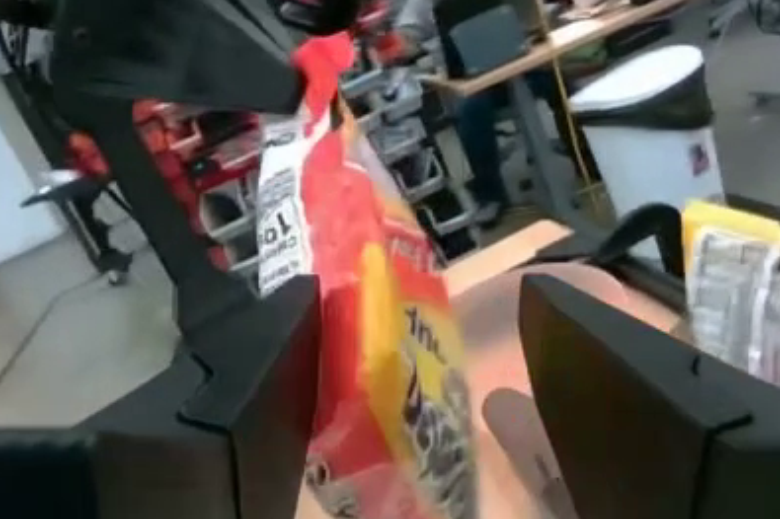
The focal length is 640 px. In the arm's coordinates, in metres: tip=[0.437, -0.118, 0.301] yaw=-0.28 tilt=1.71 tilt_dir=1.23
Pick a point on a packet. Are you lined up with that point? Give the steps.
Packet: at (384, 322)
Going straight down, the gripper lands at: (429, 324)
Gap right in the image ≈ -0.007 m
Gap up in the image ≈ -0.006 m
Image right, in the arm's axes = (cos(yaw), sin(yaw)) = (cos(-0.28), sin(-0.28)) = (0.961, -0.276)
Image up, in the arm's axes = (-sin(yaw), cos(yaw)) = (0.276, 0.961)
Move = gap right × image right + gap up × image up = -0.007 × (0.961, -0.276) + (-0.006) × (0.276, 0.961) = (-0.008, -0.004) m
New position = tip + move = (0.437, -0.118) + (-0.008, -0.004) = (0.429, -0.122) m
Distance to move = √((-0.008)² + (-0.004)²) = 0.009 m
Lined up (within 0.02 m)? 0.009 < 0.02, so yes
